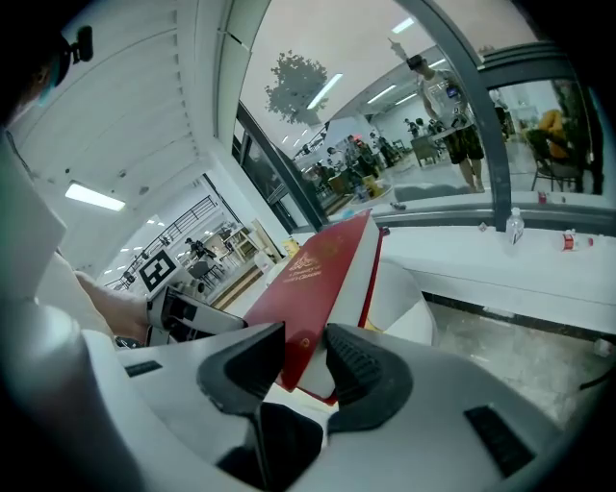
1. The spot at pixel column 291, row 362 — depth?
~100 millimeters
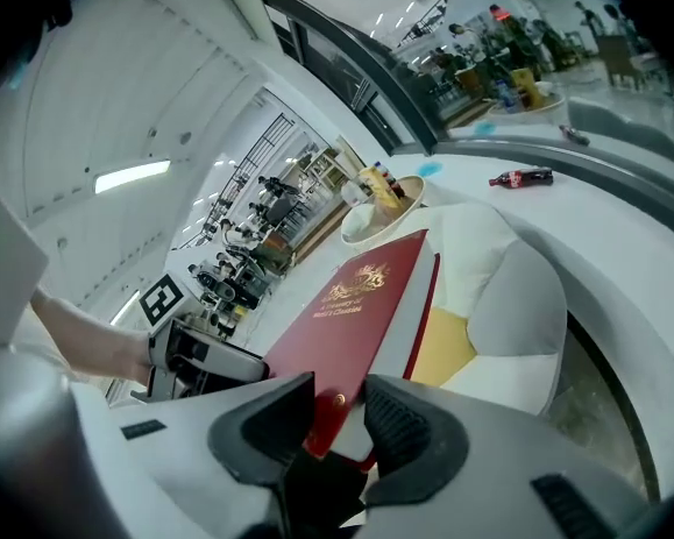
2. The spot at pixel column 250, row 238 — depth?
~2876 millimeters
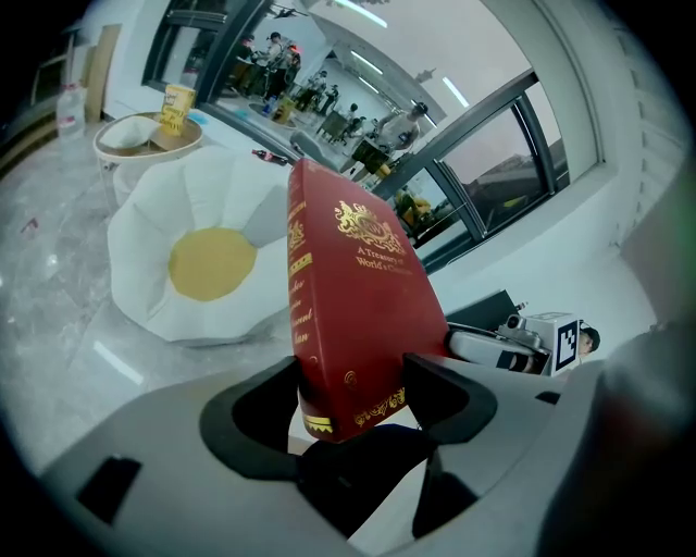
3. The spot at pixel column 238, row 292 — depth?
~608 millimeters
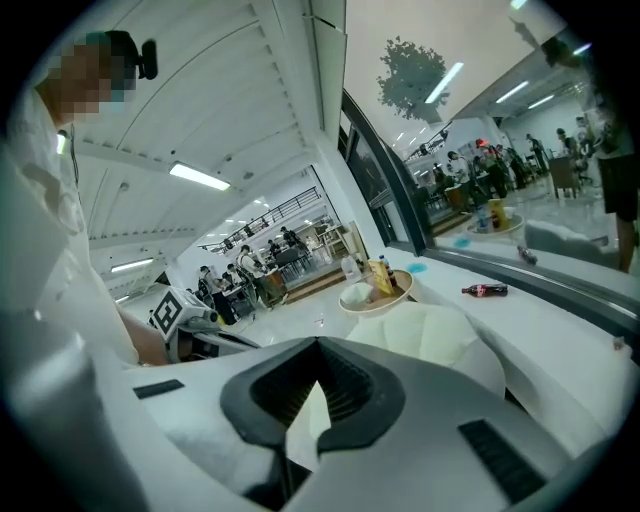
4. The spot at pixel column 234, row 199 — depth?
~3239 millimeters
